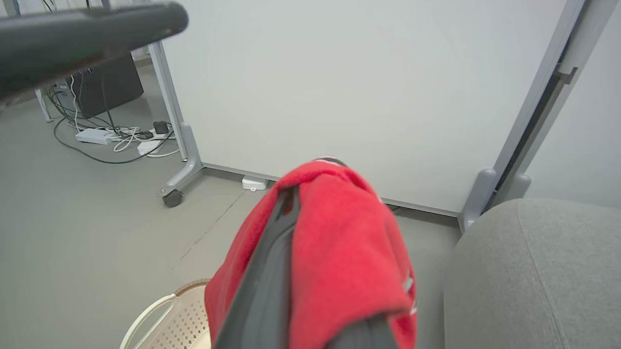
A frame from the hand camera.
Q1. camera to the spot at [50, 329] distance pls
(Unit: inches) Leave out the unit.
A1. 20.4

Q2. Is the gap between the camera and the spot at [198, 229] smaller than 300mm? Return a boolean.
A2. False

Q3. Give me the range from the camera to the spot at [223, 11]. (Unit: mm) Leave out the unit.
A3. 603

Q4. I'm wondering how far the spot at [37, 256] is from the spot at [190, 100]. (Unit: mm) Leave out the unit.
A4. 654

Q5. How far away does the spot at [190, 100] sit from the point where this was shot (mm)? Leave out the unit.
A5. 797

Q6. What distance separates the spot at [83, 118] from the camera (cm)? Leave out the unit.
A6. 151.0

